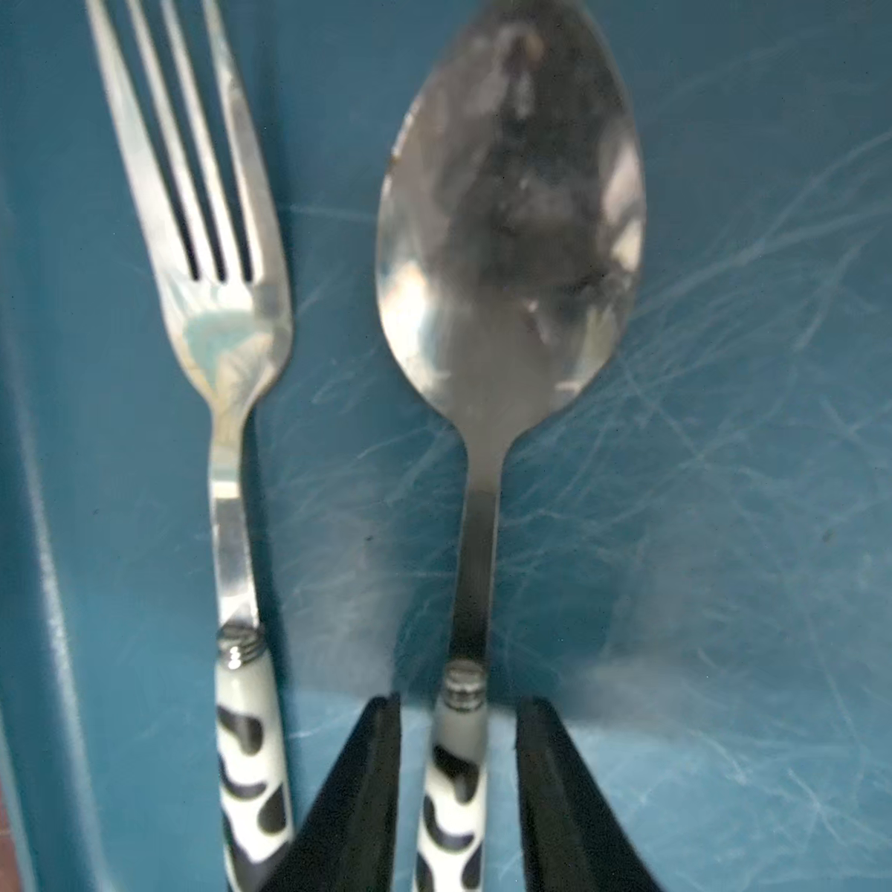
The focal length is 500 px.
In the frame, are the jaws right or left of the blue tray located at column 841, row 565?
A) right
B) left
B) left
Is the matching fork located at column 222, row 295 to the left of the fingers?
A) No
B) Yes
B) Yes
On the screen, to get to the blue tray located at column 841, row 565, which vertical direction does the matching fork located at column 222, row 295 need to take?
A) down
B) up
A) down
